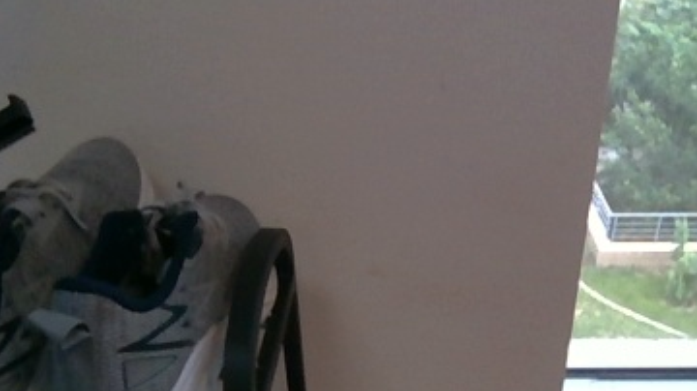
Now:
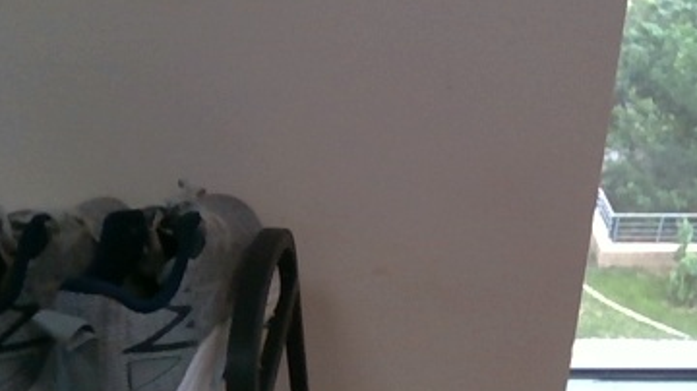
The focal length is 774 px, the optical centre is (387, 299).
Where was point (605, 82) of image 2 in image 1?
[599, 81]
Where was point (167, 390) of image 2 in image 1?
[163, 389]
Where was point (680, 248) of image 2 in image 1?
[678, 247]
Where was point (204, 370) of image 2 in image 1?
[200, 369]
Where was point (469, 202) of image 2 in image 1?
[465, 201]
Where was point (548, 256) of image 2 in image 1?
[545, 255]
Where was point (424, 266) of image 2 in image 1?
[421, 265]
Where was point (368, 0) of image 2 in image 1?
[363, 0]
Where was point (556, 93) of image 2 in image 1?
[551, 93]
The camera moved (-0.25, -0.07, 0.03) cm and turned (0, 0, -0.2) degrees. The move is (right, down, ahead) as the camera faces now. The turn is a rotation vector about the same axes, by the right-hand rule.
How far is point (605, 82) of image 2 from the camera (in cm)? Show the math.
In image 1: (599, 81)
Lens distortion: small
Without the rotation = (599, 81) rotated by (0, 0, 0.2) degrees = (600, 82)
Shift in x = 600 − 605 = -5 px, too small to triangulate
Estimated depth ≈ 55.3 cm
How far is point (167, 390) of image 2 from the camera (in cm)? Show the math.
In image 1: (163, 389)
Lens distortion: small
Without the rotation = (163, 389) rotated by (0, 0, 0.2) degrees = (163, 388)
Shift in x = 163 − 167 = -4 px, too small to triangulate
Estimated depth ≈ 44.6 cm
